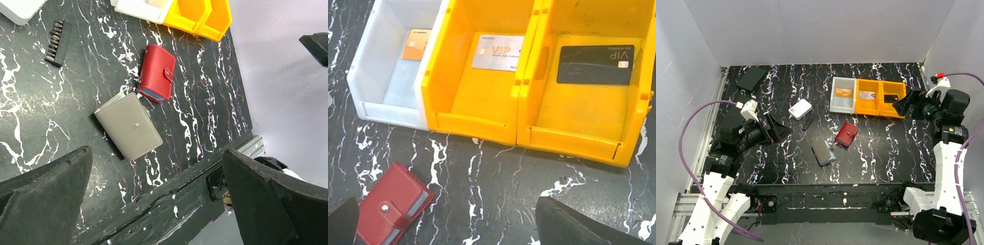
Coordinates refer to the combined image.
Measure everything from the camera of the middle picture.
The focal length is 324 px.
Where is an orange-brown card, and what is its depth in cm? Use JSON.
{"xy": [416, 45], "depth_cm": 50.8}
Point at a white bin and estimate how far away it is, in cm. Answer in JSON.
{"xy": [388, 26], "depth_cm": 48.0}
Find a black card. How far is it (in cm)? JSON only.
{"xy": [596, 63], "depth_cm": 39.9}
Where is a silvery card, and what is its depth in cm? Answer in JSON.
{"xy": [497, 54], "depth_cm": 45.1}
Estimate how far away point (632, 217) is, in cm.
34.5
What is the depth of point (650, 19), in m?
0.314
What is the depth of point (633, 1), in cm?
34.0
